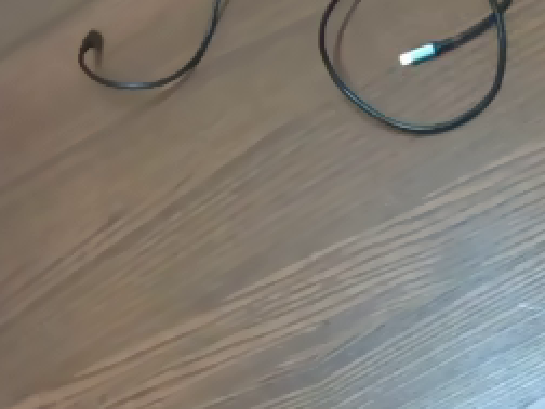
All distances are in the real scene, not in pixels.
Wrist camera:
1. What distance separates the spot at x=310, y=377 from the spot at x=120, y=53?
Around 38.2 cm
2. How far is the spot at x=476, y=146 from me, looking through this camera?
Around 50.9 cm
3. Which one is more in the foreground, the spot at x=455, y=345 or the spot at x=509, y=33?
The spot at x=455, y=345
4. How far away from the viewer does the spot at x=204, y=275 sit?
Around 56.8 cm
